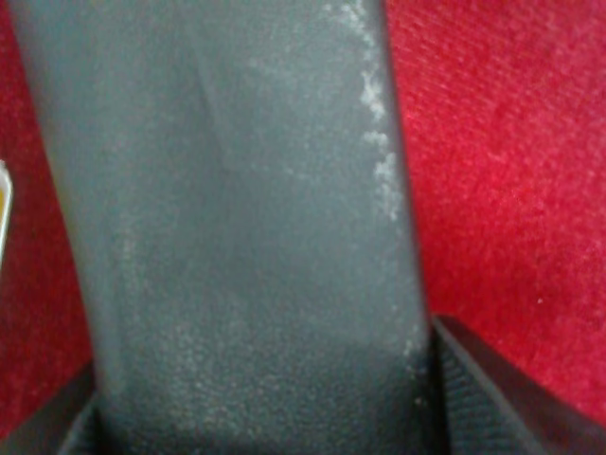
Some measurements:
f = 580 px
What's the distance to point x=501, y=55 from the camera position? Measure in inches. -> 5.3 in
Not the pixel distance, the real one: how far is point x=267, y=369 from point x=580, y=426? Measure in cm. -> 4.5 cm
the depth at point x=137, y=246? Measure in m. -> 0.090 m
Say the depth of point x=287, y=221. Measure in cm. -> 9.1 cm
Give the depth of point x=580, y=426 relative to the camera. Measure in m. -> 0.074 m
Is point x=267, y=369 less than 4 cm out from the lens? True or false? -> false
